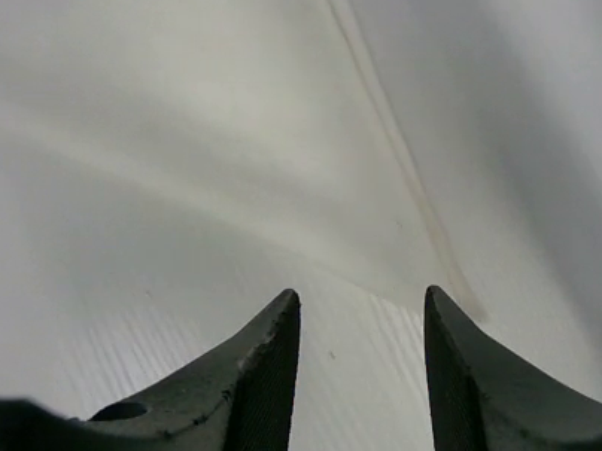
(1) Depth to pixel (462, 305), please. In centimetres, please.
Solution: Roughly 29.9 centimetres.
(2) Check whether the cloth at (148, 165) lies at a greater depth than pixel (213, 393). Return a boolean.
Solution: True
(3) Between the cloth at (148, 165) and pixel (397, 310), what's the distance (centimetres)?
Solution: Roughly 14.7 centimetres.
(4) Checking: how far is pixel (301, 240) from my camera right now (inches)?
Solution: Roughly 11.9 inches.
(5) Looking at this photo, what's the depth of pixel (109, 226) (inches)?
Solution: Roughly 11.9 inches.
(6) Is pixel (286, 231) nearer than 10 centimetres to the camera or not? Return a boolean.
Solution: False
